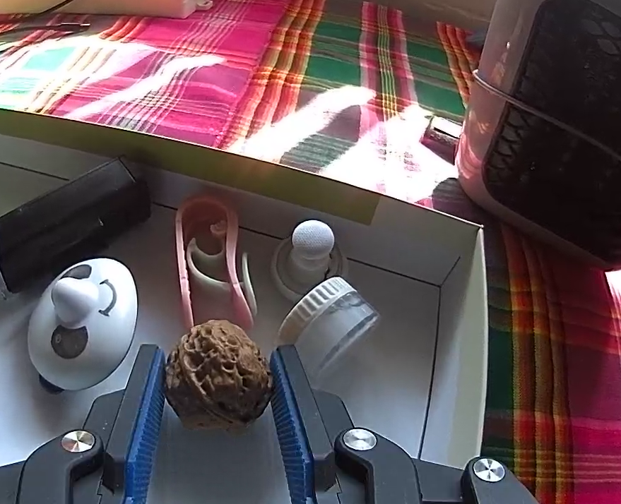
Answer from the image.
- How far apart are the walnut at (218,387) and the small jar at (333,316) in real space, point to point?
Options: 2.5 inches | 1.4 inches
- 1.4 inches
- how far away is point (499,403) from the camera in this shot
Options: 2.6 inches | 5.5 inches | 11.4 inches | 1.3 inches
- 5.5 inches
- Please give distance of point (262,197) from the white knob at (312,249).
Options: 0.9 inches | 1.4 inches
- 1.4 inches
